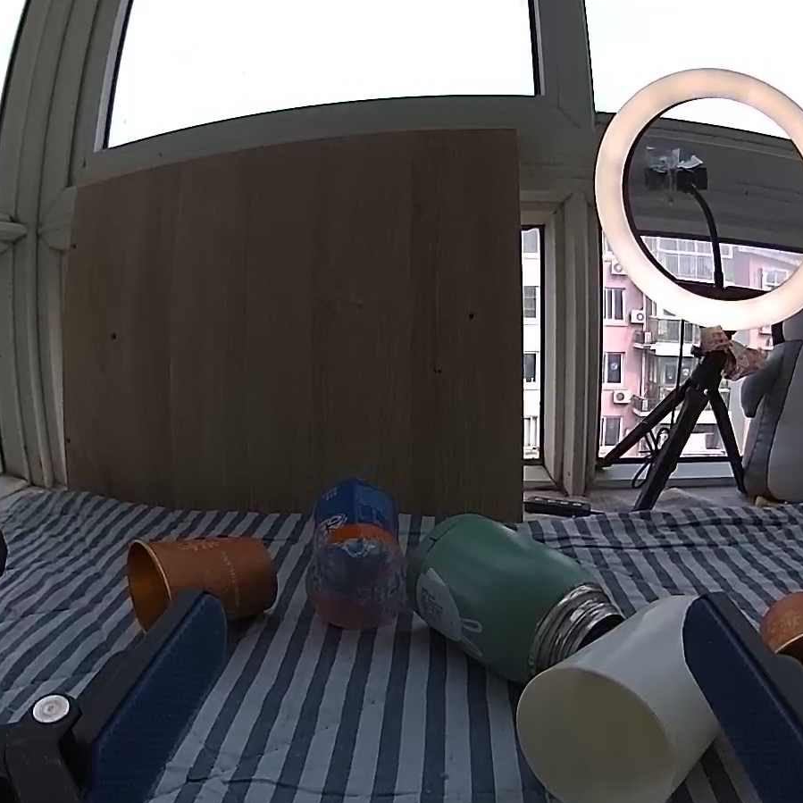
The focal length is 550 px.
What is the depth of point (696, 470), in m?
0.626
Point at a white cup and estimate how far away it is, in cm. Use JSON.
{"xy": [615, 723], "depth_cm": 17.2}
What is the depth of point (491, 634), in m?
0.264
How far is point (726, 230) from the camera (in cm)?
53.2
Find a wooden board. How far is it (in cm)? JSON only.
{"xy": [288, 320], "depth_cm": 54.0}
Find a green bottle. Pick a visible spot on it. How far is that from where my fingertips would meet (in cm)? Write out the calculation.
Where the fingertips would meet: at (456, 584), depth ≈ 12.9 cm
Green bottle: at (521, 606), depth ≈ 26.1 cm
Forward = object depth - fingertip depth = 26.1 - 12.9 = 13.2 cm
Right of the fingertips ≈ 3.3 cm
Down from the fingertips ≈ 4.9 cm
Distance = sqrt(forward^2 + right^2 + down^2) = sqrt(13.2^2 + 3.3^2 + 4.9^2) = 14.5 cm
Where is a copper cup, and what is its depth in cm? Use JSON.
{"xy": [233, 570], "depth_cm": 31.8}
